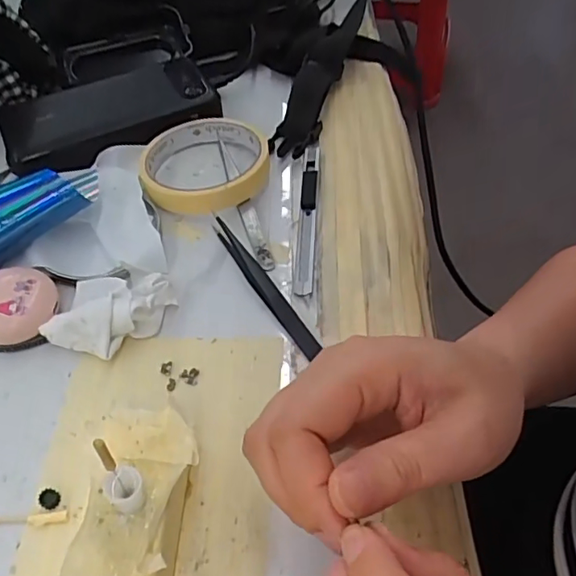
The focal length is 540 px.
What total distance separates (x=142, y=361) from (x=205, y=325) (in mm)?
40

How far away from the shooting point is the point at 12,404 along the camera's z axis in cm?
27.4

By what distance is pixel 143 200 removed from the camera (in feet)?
1.167

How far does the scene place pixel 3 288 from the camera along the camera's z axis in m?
0.292

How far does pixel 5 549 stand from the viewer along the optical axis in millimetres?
225

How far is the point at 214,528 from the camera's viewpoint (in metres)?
0.233

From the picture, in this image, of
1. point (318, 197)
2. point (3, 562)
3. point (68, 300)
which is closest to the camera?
point (3, 562)

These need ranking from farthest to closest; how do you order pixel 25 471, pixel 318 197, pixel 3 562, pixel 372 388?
pixel 318 197
pixel 25 471
pixel 3 562
pixel 372 388

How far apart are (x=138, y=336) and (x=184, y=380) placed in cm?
3.8

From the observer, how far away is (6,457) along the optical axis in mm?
254

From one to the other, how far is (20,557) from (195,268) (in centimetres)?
18.0

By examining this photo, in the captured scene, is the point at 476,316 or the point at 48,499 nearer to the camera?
the point at 48,499

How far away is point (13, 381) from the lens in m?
0.282

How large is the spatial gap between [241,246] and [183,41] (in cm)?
22.5

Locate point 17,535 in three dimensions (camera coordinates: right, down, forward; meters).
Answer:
(-0.122, 0.111, 0.229)

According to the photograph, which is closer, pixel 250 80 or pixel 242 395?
pixel 242 395

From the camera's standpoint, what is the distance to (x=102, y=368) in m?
0.281

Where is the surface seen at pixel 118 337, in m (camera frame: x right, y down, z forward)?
(-0.093, 0.027, 0.290)

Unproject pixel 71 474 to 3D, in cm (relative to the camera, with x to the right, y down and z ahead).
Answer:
(-10.4, 8.9, 24.7)

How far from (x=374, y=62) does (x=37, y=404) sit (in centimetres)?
38.0

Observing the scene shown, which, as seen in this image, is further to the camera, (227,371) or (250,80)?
(250,80)

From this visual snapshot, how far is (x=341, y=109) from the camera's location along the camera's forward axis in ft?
1.367

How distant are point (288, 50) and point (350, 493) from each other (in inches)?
15.52
